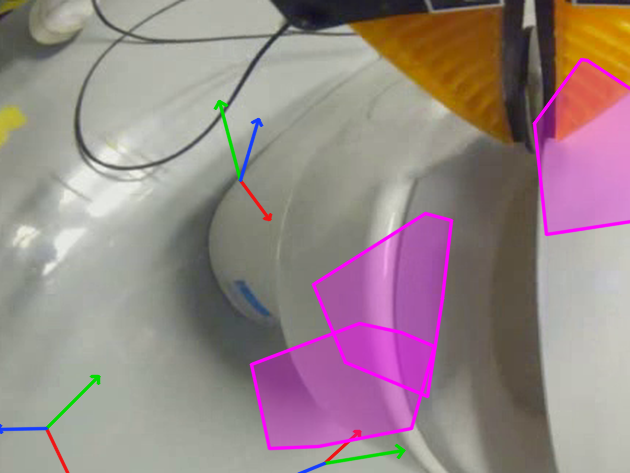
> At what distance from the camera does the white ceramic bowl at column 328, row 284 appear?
22.2 cm
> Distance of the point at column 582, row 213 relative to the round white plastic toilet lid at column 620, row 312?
3.4 cm
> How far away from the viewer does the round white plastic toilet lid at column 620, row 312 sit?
10.4 cm
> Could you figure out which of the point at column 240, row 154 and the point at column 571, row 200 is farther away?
The point at column 240, row 154
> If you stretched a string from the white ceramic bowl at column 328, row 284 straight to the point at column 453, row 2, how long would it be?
16.4 cm
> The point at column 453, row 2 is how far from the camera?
7.8 cm
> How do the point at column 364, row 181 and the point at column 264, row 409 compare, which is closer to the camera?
The point at column 364, row 181
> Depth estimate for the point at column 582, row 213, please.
11.4 cm
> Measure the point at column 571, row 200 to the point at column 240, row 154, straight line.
50.5 cm
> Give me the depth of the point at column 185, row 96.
51.7 cm
